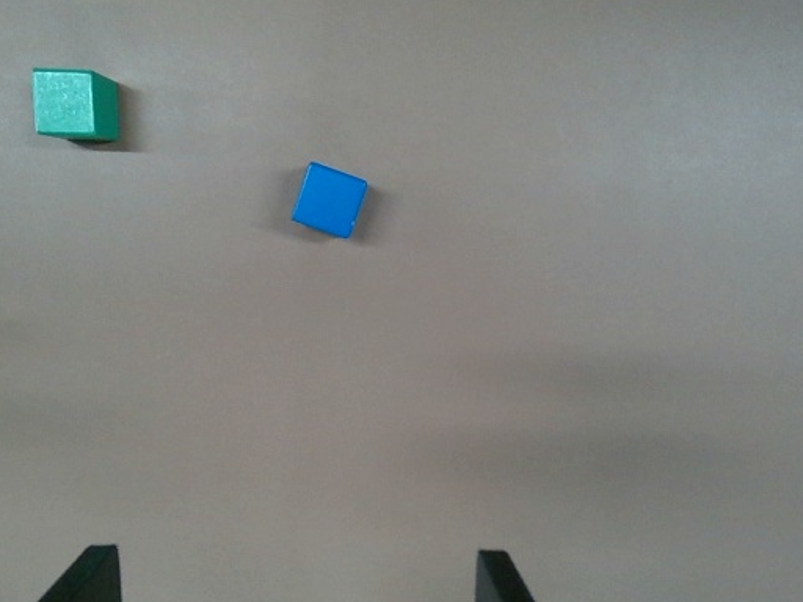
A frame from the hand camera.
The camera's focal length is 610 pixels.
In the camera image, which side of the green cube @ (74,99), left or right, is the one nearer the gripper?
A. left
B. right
B.

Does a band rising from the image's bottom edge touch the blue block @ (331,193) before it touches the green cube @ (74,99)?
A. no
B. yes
B.

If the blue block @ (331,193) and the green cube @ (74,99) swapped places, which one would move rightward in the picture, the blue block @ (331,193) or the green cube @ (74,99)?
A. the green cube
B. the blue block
A.

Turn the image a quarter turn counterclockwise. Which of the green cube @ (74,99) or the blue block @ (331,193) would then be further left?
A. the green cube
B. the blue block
A.

